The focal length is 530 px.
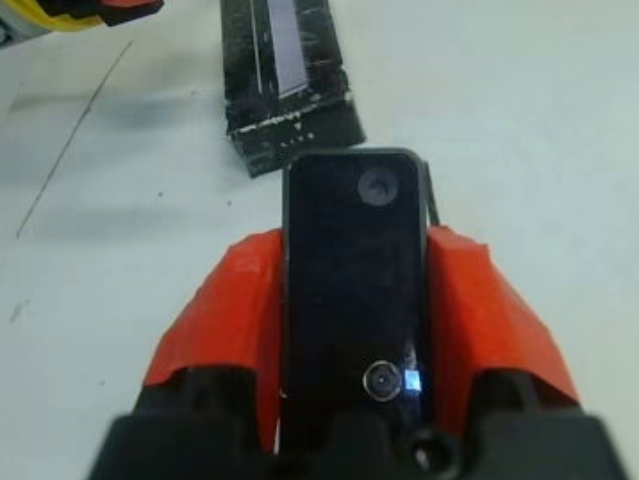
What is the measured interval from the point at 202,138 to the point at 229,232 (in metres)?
0.069

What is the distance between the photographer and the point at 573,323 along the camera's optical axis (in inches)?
6.56

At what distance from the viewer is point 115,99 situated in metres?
0.323

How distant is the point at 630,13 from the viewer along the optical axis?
24.7cm

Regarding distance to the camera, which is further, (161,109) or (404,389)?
(161,109)

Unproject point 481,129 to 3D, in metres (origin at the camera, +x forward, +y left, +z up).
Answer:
(0.229, -0.069, 0.047)

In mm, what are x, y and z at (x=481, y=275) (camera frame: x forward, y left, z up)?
(95, -29, -6)

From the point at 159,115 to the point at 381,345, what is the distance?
0.238 m

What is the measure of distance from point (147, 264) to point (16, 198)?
10.7 centimetres

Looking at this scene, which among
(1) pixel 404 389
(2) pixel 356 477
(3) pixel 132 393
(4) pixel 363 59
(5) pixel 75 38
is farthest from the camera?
(5) pixel 75 38

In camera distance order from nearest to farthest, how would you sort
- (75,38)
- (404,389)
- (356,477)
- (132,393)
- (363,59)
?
(356,477)
(404,389)
(132,393)
(363,59)
(75,38)

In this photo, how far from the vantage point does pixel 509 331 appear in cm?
8.0

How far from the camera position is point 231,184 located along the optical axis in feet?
0.826

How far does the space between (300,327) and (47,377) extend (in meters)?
0.154

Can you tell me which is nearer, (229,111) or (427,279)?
(427,279)

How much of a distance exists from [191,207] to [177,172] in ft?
0.090

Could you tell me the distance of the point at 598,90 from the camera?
8.82 inches

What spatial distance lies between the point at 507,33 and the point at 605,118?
2.87 inches

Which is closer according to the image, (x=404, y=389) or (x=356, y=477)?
(x=356, y=477)

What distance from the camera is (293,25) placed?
0.872 feet

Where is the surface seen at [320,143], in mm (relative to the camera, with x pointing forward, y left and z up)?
(238, -1, 42)

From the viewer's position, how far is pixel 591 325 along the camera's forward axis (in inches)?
6.50

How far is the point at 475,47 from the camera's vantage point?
0.261 metres
